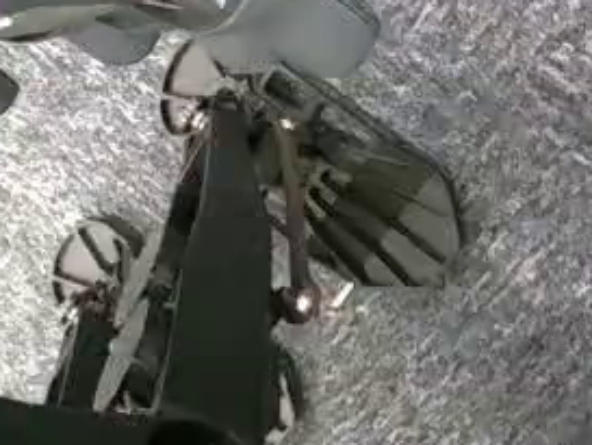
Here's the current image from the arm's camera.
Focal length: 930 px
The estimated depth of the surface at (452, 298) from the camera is 26.2 in.
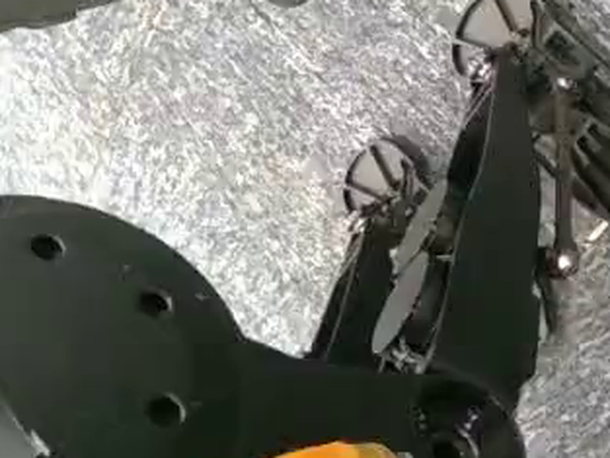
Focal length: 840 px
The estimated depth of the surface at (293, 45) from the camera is 32.1 in.
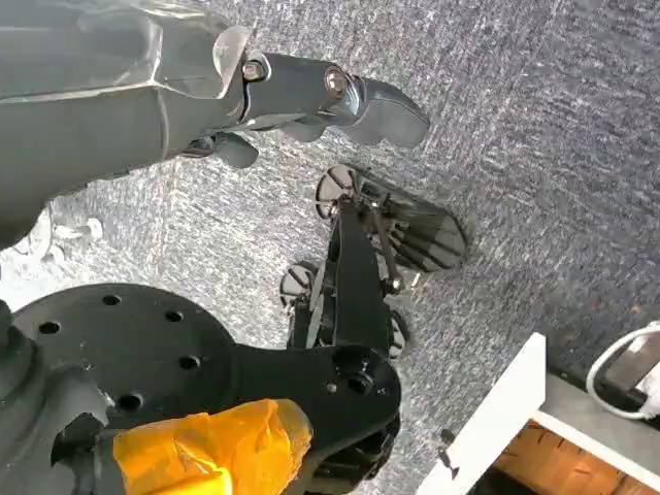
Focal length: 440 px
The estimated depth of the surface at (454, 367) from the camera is 27.8 in.
